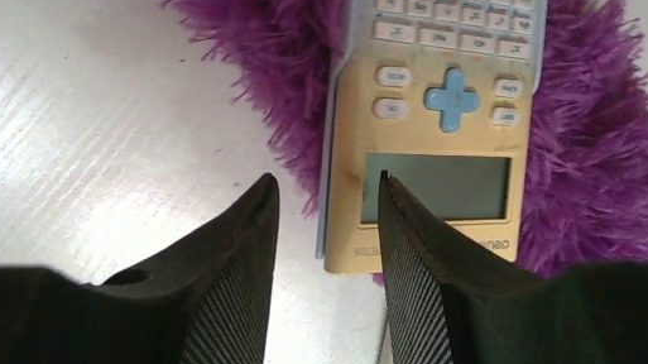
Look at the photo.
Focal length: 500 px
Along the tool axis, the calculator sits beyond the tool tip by 3 cm.
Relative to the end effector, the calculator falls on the right.
